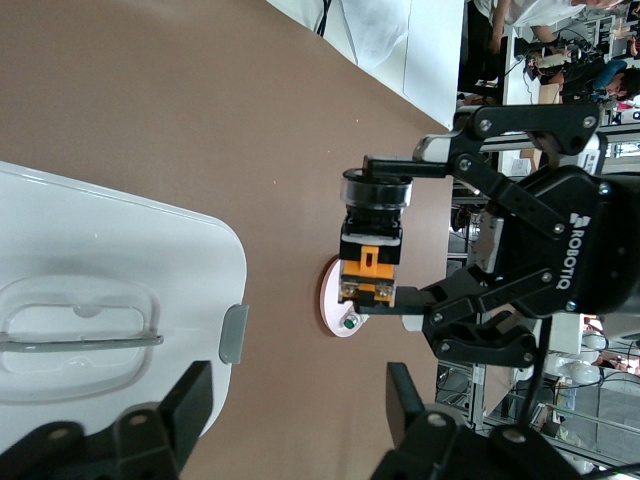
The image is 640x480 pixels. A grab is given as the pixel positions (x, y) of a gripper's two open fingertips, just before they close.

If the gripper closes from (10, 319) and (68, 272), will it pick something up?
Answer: No

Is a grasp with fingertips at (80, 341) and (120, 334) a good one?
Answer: No

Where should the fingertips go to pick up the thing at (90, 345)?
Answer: [[97, 356], [105, 318]]

